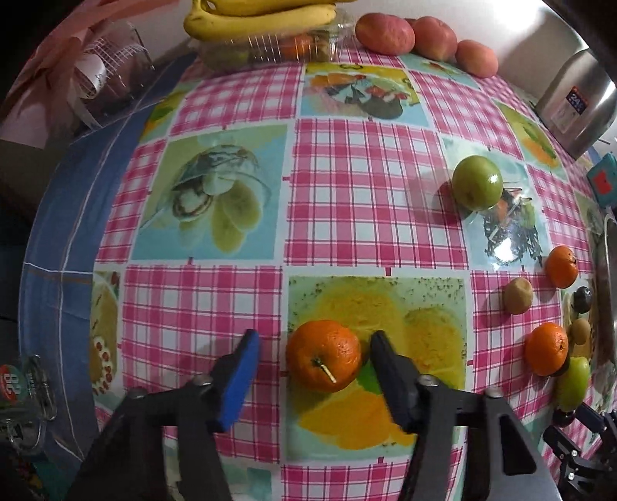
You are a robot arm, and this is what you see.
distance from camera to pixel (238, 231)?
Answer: 0.144 meters
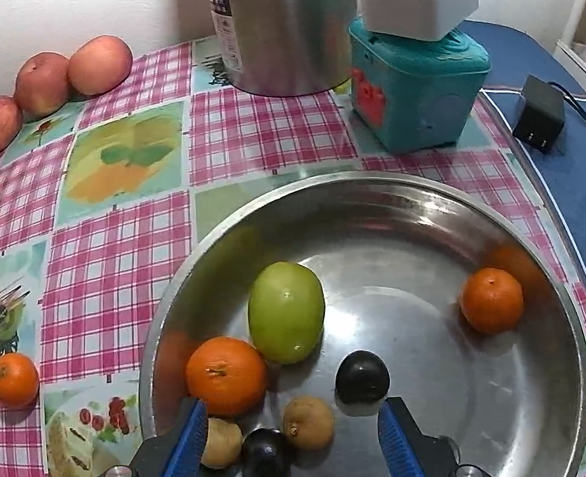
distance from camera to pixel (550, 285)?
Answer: 0.167 meters
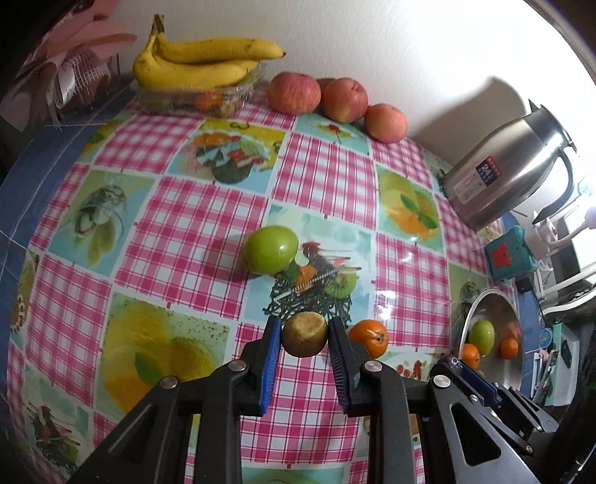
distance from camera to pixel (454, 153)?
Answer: 0.368 meters
